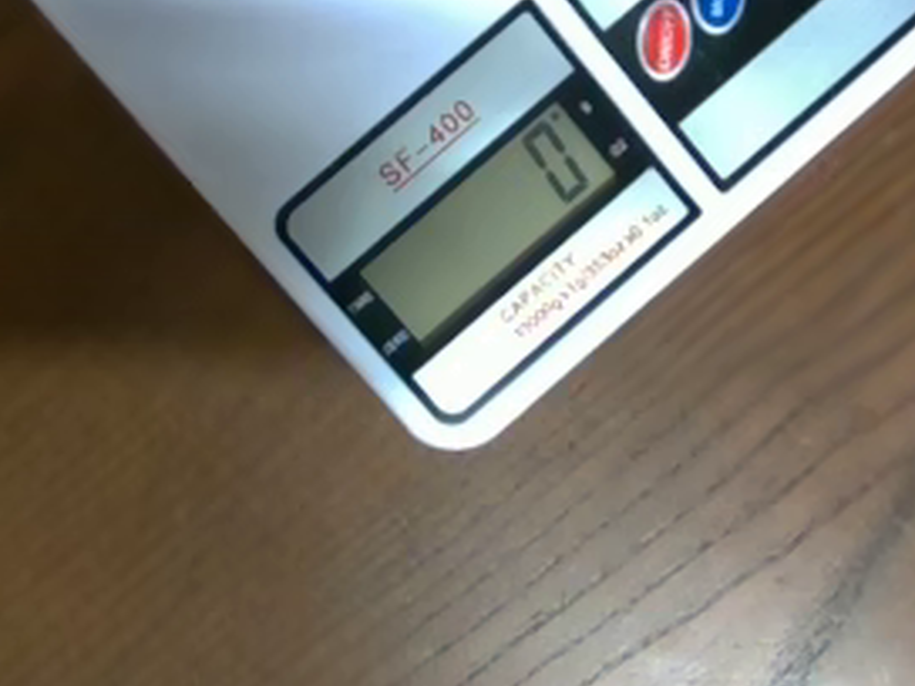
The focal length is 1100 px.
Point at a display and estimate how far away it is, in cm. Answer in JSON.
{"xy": [536, 183], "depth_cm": 21.7}
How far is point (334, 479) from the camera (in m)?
0.234
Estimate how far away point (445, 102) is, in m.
0.214
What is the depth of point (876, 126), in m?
0.237
